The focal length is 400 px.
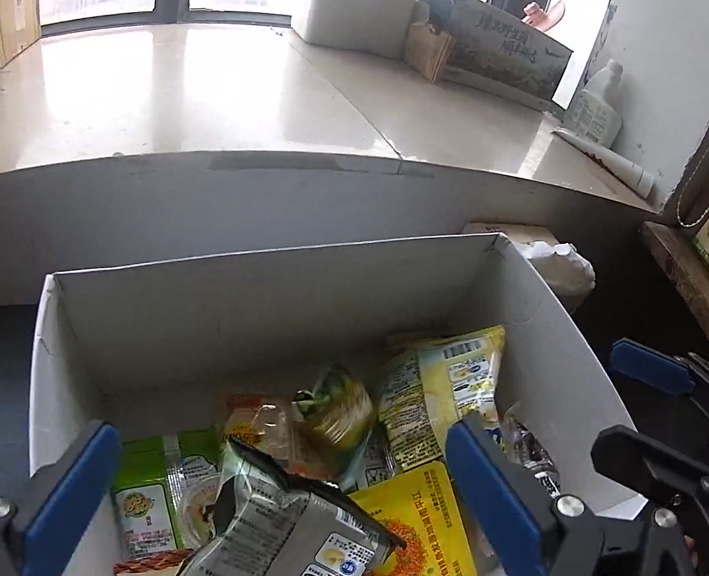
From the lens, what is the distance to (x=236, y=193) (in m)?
0.260

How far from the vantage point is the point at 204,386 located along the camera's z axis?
0.816 feet

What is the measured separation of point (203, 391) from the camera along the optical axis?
0.809 ft

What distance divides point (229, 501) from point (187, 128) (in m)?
0.243

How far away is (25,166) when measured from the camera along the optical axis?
18.0 centimetres

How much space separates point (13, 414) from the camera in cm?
18.9

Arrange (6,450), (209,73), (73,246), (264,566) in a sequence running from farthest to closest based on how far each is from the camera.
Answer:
1. (209,73)
2. (73,246)
3. (6,450)
4. (264,566)

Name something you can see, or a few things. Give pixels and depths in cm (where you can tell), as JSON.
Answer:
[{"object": "silver-grey packet", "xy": [273, 564], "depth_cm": 13.9}, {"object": "olive-gold packet", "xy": [335, 410], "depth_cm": 22.9}, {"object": "cluttered shelf", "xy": [706, 280]}, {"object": "white open box", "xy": [229, 287], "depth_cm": 19.9}, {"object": "yellow packet", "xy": [414, 557], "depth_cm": 17.9}, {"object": "pale windowsill", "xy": [177, 94], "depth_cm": 29.2}]

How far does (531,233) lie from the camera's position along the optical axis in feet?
1.267

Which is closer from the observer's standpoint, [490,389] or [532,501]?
[532,501]

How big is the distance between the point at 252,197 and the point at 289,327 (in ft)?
0.317

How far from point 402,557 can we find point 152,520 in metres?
0.141

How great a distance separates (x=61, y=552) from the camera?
0.054m

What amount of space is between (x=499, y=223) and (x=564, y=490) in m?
0.257

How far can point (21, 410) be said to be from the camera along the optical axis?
194mm

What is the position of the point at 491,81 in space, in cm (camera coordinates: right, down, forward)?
(25.2, -35.7, 59.5)

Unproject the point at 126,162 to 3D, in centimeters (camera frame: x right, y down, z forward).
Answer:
(-14.0, -8.2, 21.1)

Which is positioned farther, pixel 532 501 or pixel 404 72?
pixel 404 72
